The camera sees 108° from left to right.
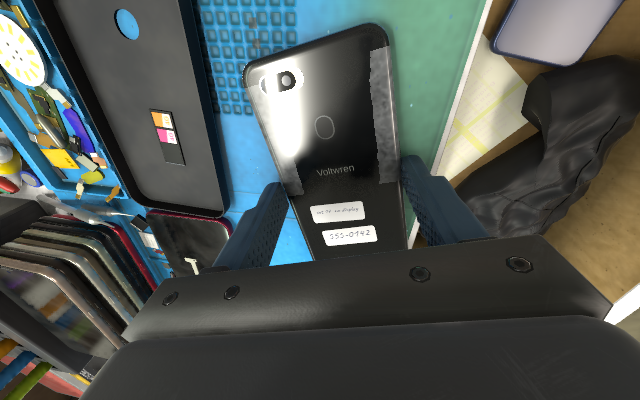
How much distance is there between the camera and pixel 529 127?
0.783ft

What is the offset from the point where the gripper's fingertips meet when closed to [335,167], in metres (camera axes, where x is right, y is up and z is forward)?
(-0.004, 0.009, -0.011)

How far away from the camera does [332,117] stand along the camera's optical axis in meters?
0.125

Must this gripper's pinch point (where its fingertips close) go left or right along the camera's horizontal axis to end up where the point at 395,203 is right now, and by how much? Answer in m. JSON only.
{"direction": "right", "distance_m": 0.034}

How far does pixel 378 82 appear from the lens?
0.112 m

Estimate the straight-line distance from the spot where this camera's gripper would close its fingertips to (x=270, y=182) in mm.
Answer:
50

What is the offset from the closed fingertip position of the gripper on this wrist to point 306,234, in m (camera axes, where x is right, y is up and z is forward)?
(-0.023, -0.037, 0.025)

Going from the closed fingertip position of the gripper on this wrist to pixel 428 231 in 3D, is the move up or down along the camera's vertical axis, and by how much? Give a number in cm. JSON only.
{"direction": "down", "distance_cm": 2.4}

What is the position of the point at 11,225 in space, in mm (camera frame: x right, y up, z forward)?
(-275, -23, 210)

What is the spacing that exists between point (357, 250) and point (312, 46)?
13.3cm

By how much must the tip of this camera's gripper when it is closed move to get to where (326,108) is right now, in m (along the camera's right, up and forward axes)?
(-0.010, 0.037, -0.029)

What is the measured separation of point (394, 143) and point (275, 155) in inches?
2.73

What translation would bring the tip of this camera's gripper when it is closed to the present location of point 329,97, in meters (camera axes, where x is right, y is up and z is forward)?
(-0.008, 0.041, -0.032)

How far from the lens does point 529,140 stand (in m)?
0.238

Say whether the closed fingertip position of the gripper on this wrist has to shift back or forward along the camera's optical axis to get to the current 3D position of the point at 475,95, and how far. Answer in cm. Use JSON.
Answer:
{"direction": "forward", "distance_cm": 7.9}

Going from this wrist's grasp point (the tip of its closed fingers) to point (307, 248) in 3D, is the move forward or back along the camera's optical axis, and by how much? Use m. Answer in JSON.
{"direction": "forward", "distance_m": 0.046}

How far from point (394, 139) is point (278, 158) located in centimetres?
6.8

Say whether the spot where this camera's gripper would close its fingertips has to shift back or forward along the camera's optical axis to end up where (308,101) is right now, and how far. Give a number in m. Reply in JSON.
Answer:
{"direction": "back", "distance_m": 0.029}

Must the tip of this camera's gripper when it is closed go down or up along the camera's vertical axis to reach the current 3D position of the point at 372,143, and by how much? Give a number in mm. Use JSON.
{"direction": "up", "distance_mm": 20}

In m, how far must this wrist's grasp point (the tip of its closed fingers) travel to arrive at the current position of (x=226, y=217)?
0.102
